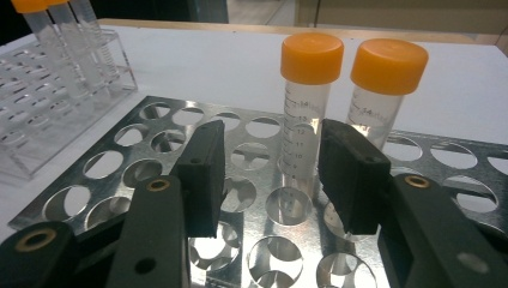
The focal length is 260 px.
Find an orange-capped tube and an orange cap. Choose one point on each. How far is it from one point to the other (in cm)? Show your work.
Orange-capped tube: pixel (391, 59), depth ~ 7.5 cm
Orange cap: pixel (313, 51), depth ~ 8.1 cm
Difference in the image plane ~ 2.2 cm
Depth difference = 8.1 - 7.5 = 0.6 cm
Total distance = sqrt(difference in the image plane**2 + depth difference**2) = sqrt(2.2**2 + 0.6**2) = 2.3 cm
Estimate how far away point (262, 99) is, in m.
0.30
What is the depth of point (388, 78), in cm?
7.8
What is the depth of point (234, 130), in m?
0.14
